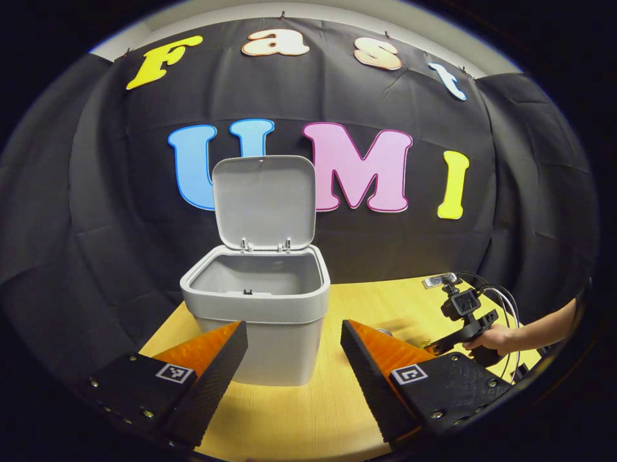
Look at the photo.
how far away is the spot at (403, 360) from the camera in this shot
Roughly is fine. 3 inches
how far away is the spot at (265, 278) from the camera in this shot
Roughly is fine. 18 inches
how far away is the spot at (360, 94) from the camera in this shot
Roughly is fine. 20 inches
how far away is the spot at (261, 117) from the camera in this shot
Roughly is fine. 20 inches
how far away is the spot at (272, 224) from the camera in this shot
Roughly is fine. 16 inches
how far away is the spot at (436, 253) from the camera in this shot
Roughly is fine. 29 inches
